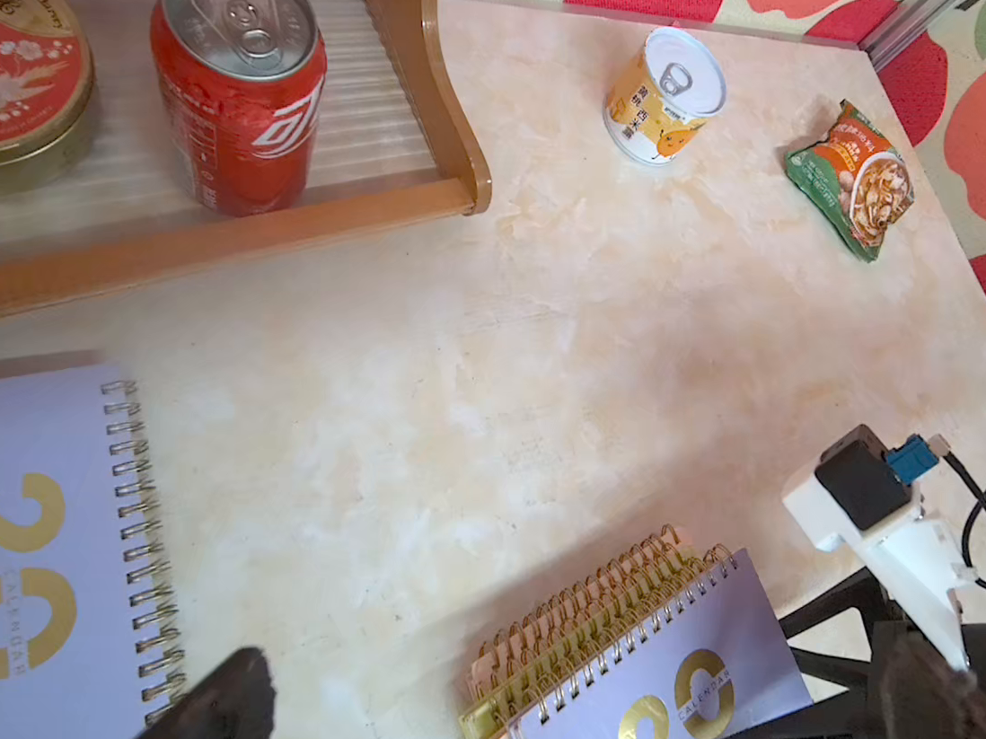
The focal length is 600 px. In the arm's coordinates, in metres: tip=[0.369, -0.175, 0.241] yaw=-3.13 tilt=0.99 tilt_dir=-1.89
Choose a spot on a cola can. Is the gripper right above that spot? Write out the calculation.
Cola can: pixel (241, 55)
Going straight down, the gripper lands at: (356, 650)
Offset right in the picture ≈ -0.087 m
Offset up in the picture ≈ 0.194 m
Picture right, in the arm's axes = (cos(yaw), sin(yaw)) = (cos(-3.13), sin(-3.13)) = (-1.000, -0.012)
Picture up, in the arm's axes = (-sin(yaw), cos(yaw)) = (0.012, -1.000)
Move = offset right * picture right + offset up * picture up = -0.087 * (-1.000, -0.012) + 0.194 * (0.012, -1.000) = (0.089, -0.193) m
Target = tip + move = (0.369, -0.175) + (0.089, -0.193) = (0.458, -0.368) m
Distance to move = sqrt(0.089^2 + (-0.193)^2) = 0.213 m
Lined up (within 0.02 m)? 0.213 >= 0.02, so no
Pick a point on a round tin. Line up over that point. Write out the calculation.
Round tin: pixel (665, 96)
Going straight down, the gripper lands at: (356, 650)
Offset right in the picture ≈ 0.157 m
Offset up in the picture ≈ 0.331 m
Picture right, in the arm's axes = (cos(yaw), sin(yaw)) = (cos(-3.13), sin(-3.13)) = (-1.000, -0.012)
Picture up, in the arm's axes = (-sin(yaw), cos(yaw)) = (0.012, -1.000)
Move = offset right * picture right + offset up * picture up = 0.157 * (-1.000, -0.012) + 0.331 * (0.012, -1.000) = (-0.153, -0.333) m
Target = tip + move = (0.369, -0.175) + (-0.153, -0.333) = (0.216, -0.508) m
Distance to move = sqrt((-0.153)^2 + (-0.333)^2) = 0.366 m
Lined up before moving (within 0.02 m)? 0.366 >= 0.02, so no
